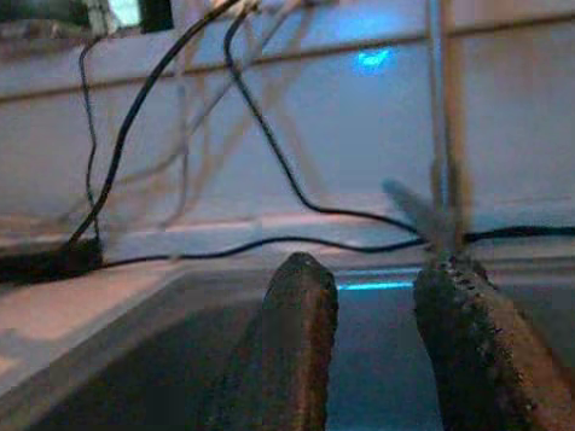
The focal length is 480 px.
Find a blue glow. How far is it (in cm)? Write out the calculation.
Position in the image: (370, 58)
Endpoints: (358, 61), (388, 58)
Apparent size = √((388 - 358)² + (61 - 58)²) = 30 px
True size ≈ 2.8 cm
Distance = focal length × true size / apparent size = 480 × 2.8 / 30 = 44.8 cm
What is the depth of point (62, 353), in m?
0.343
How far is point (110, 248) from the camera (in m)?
0.549
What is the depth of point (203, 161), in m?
0.512
